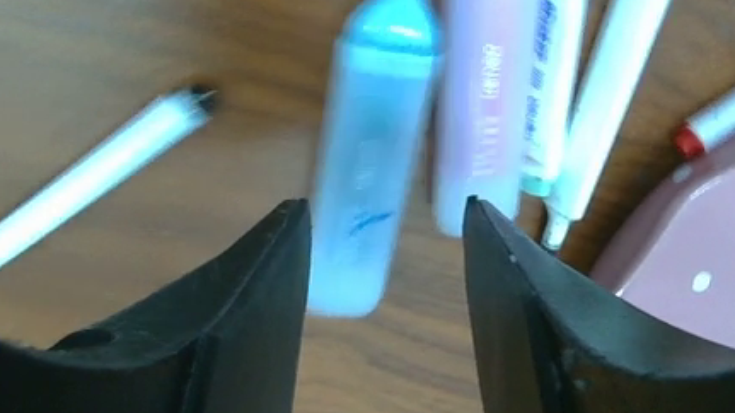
**Question:** Is the thin white pen seen at [178, 113] rightward of where the gripper currently is? Yes or no?
**Answer:** No

**Question:** How much farther forward along the tool axis is the thin white pen seen at [178, 113] than the fingertips? Use a full sentence.
**Answer:** The fingertips would draw level with the thin white pen seen at [178, 113] after a forward move of 29 mm.

